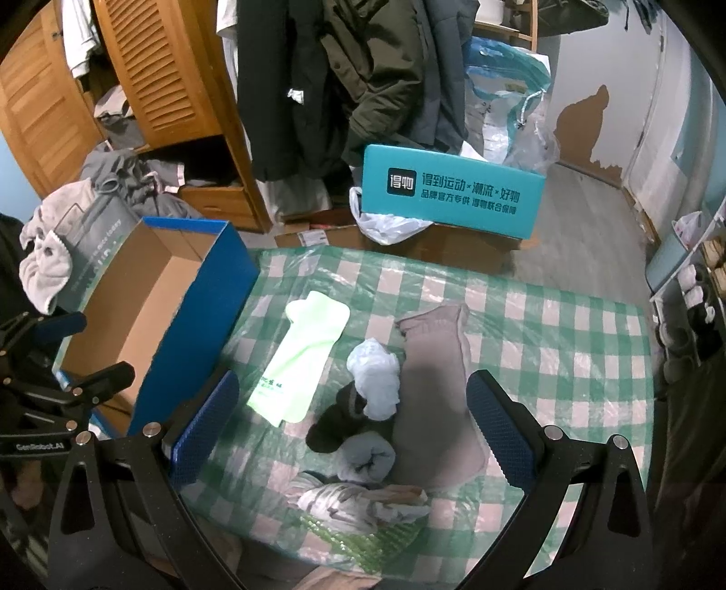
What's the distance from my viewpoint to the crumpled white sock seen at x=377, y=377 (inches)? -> 10.4 in
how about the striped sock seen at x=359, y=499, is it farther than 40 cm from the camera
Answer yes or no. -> no
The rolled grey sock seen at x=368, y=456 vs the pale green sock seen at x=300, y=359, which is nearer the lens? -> the rolled grey sock
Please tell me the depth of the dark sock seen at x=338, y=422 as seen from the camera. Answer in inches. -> 10.4 in
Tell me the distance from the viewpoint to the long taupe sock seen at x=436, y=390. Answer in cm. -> 25.4 cm
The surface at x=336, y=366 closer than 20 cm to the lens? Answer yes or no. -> no
